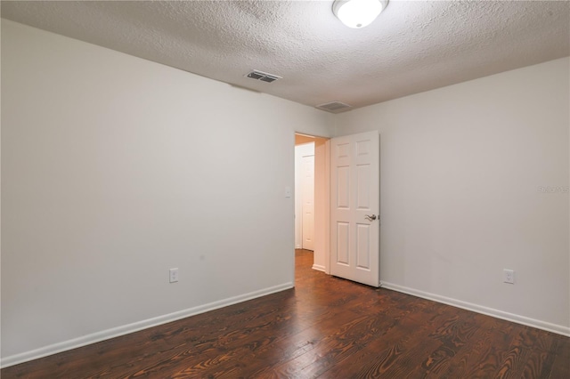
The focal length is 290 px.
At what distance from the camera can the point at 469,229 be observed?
122 inches

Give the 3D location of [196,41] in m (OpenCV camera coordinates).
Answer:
(-0.70, -1.17, 2.32)

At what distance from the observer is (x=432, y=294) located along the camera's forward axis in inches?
132

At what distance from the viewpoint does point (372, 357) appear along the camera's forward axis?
2.17 metres

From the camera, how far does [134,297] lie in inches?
101

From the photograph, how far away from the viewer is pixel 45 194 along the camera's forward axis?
2174 mm

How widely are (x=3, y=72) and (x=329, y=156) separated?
3505 millimetres

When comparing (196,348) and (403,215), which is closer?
(196,348)

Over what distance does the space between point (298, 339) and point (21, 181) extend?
239cm

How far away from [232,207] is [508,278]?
284 centimetres

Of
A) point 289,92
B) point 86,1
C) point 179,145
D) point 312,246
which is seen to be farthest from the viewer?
point 312,246

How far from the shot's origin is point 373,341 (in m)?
2.40

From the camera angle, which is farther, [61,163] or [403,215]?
[403,215]

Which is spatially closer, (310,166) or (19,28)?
(19,28)

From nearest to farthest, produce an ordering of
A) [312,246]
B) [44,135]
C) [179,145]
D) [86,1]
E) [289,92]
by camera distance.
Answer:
[86,1] → [44,135] → [179,145] → [289,92] → [312,246]

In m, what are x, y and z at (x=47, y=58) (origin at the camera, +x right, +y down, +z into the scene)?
(-1.77, -0.98, 2.19)

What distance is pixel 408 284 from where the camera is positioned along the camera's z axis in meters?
3.58

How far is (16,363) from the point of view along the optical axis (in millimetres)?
2037

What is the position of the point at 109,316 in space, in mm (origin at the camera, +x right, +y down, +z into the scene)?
(-1451, 1052, 2434)

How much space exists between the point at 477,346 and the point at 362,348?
0.92 m

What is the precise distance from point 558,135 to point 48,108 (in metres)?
4.19

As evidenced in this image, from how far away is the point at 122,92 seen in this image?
2.51 meters

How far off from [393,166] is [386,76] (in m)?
1.22
